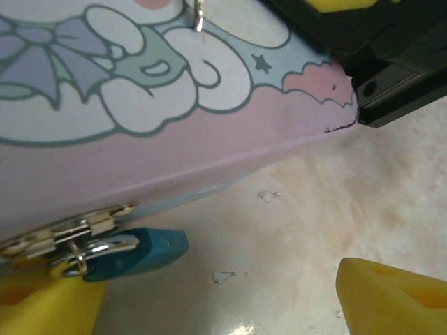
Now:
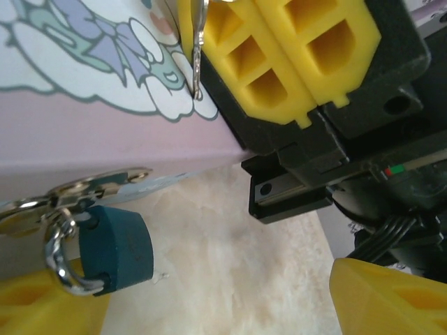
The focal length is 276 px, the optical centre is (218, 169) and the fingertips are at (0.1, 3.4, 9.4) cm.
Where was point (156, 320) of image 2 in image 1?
[275, 232]
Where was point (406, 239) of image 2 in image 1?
out of view
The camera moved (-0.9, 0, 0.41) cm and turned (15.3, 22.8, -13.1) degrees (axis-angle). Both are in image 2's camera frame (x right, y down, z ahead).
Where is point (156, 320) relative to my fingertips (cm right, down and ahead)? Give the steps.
In image 1: (275, 232)
Lens distortion: small, but there's too little parallax to triangulate reliably
Depth ≈ 12.9 cm
Right of the camera = (x - centre x) × depth / focal length = (156 - 218) × 12.9 / 276 = -2.9 cm
Down from the camera = (y - centre y) × depth / focal length = (320 - 169) × 12.9 / 276 = 7.1 cm
From the fingertips = (right, down, depth) - fingertips = (-2.9, 7.1, 12.9) - (0.1, 3.4, 9.4) = (-3.0, 3.7, 3.5) cm
If I closed now, would that point be between the fingertips? no
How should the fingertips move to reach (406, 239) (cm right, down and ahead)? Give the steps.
In image 1: out of view, so can't triangulate
Depth ≈ 12.2 cm
Right of the camera = (x - centre x) × depth / focal length = (406 - 218) × 12.2 / 276 = 8.3 cm
Down from the camera = (y - centre y) × depth / focal length = (239 - 169) × 12.2 / 276 = 3.1 cm
From the fingertips = (right, down, depth) - fingertips = (8.3, 3.1, 12.2) - (0.1, 3.4, 9.4) = (8.2, -0.3, 2.8) cm
If I closed now, would that point be between the fingertips? no
